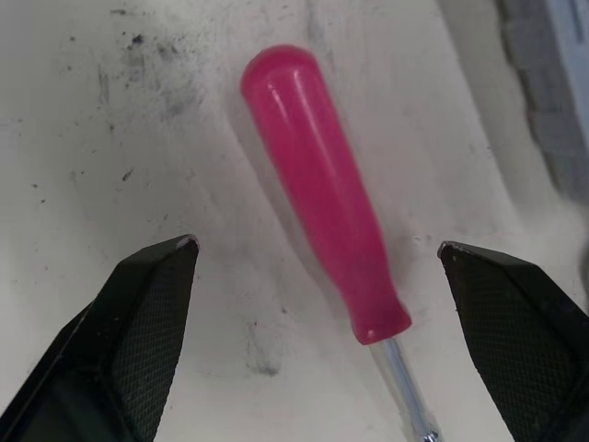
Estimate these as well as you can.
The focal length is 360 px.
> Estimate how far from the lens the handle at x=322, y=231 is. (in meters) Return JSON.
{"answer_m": 0.093}
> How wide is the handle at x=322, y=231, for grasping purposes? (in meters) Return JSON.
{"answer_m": 0.018}
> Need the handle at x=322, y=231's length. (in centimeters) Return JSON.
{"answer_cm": 8.3}
